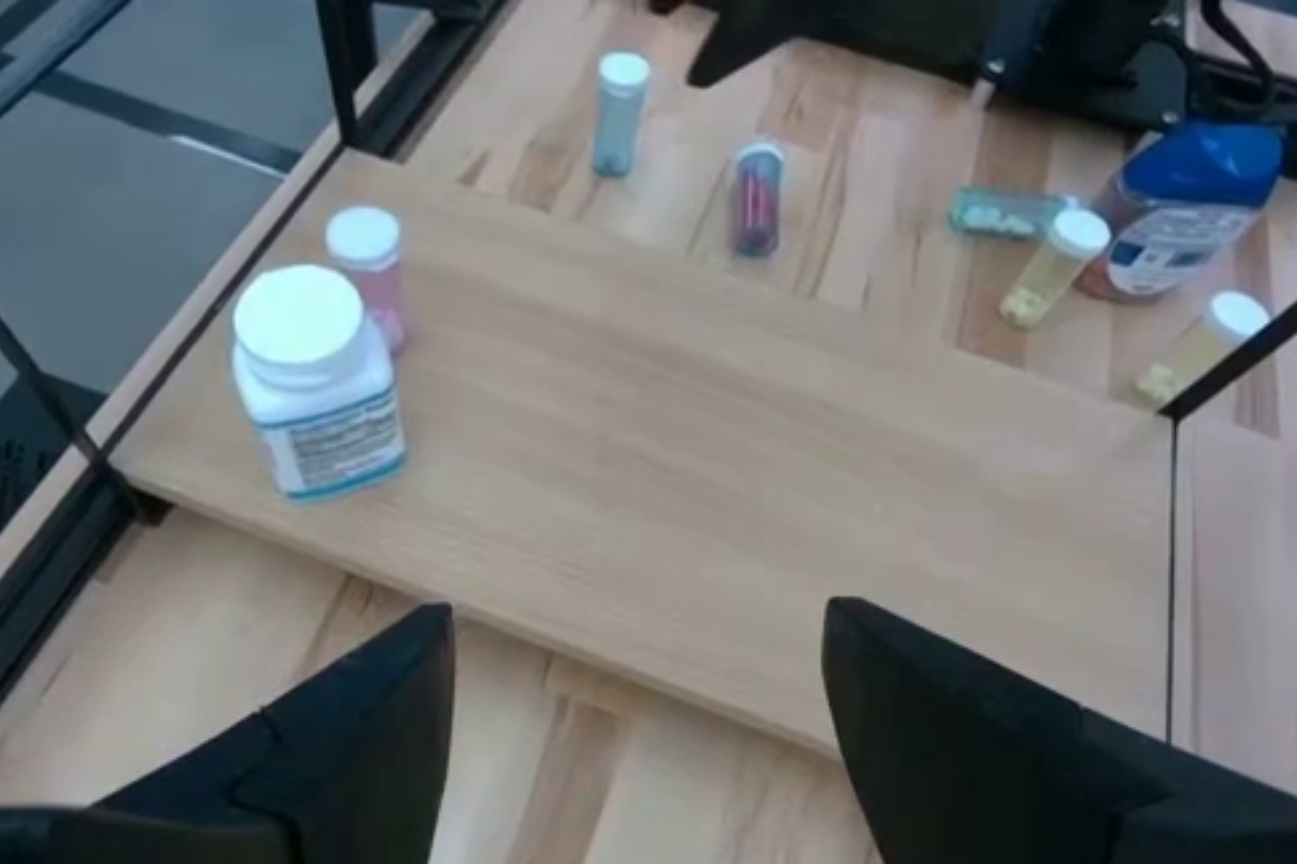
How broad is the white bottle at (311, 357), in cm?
Width-wise, the white bottle at (311, 357) comes in at 4.8cm.
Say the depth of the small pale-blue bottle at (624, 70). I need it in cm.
From where the picture was taken, the small pale-blue bottle at (624, 70) is about 44.5cm away.
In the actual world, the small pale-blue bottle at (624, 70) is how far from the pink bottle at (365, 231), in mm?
The small pale-blue bottle at (624, 70) and the pink bottle at (365, 231) are 208mm apart.
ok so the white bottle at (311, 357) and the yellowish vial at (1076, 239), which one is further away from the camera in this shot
Comparing the yellowish vial at (1076, 239) and the white bottle at (311, 357), the more distant object is the yellowish vial.
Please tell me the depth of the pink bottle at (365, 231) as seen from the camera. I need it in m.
The pink bottle at (365, 231) sits 0.313m from the camera.
